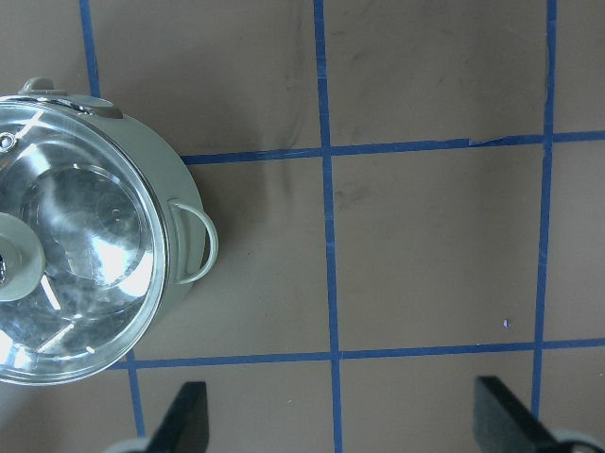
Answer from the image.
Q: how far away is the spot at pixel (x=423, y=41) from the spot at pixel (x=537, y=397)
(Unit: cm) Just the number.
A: 43.2
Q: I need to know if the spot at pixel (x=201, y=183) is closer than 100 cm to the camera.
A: Yes
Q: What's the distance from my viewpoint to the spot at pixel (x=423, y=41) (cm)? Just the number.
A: 44.9
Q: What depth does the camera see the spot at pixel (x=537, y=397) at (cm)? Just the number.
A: 52.1
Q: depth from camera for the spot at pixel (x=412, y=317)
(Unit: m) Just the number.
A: 0.505
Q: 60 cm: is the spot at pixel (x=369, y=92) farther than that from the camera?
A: No
